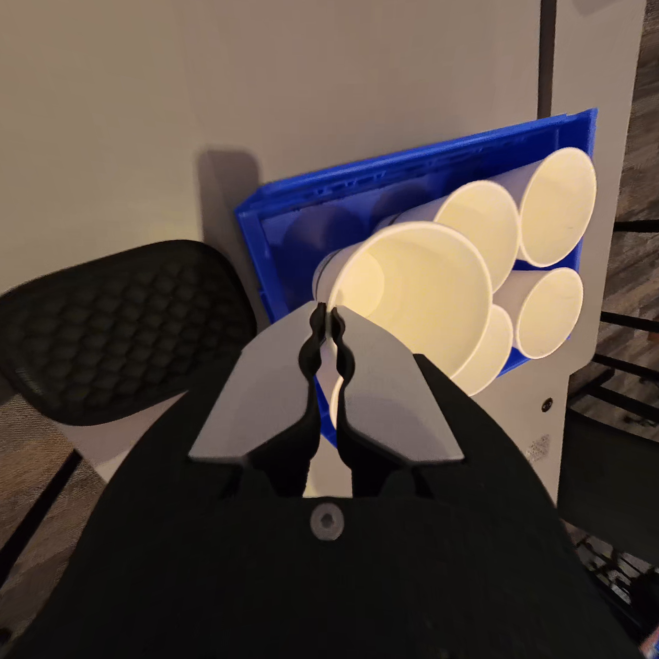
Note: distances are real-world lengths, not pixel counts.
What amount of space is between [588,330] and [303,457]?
0.65 meters

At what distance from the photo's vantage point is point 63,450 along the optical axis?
34.95 inches

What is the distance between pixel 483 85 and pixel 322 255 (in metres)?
0.25

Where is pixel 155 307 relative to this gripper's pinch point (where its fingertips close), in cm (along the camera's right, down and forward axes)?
(-14.0, -0.8, 8.1)

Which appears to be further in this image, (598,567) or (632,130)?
(598,567)

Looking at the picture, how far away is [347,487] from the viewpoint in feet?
1.31

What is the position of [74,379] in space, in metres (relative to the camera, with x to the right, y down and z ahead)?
(-0.201, 0.039, 0.218)

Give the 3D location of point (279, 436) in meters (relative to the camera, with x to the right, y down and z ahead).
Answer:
(-0.012, 0.026, 0.067)

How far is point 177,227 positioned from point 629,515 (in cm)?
128.5

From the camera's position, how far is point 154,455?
0.205ft

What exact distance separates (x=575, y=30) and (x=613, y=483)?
3.438 ft

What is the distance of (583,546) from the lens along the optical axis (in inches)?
121.33

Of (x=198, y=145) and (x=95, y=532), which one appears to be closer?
(x=95, y=532)

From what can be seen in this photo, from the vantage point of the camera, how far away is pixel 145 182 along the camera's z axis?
213 mm

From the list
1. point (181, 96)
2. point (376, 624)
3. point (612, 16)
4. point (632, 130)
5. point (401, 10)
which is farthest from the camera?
point (632, 130)

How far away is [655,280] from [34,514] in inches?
128.93

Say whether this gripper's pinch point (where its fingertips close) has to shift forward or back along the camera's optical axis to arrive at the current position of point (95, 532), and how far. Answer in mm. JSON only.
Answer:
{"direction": "back", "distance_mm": 93}

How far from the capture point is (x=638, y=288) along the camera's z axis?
1901 mm

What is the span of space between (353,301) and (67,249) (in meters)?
0.22

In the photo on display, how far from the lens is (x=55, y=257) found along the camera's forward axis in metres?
0.21

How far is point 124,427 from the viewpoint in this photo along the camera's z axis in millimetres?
259

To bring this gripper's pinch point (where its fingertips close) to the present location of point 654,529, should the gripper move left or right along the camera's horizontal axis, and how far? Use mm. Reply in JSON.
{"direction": "right", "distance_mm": 887}

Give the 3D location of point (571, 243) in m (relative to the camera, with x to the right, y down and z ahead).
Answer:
(0.216, -0.076, 0.247)

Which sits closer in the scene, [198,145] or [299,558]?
[299,558]

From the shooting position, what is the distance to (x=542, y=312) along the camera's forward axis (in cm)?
27.5

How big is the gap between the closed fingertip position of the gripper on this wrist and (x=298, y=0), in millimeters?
255

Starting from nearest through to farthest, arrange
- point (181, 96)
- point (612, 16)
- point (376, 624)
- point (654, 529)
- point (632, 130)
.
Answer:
1. point (376, 624)
2. point (181, 96)
3. point (612, 16)
4. point (654, 529)
5. point (632, 130)
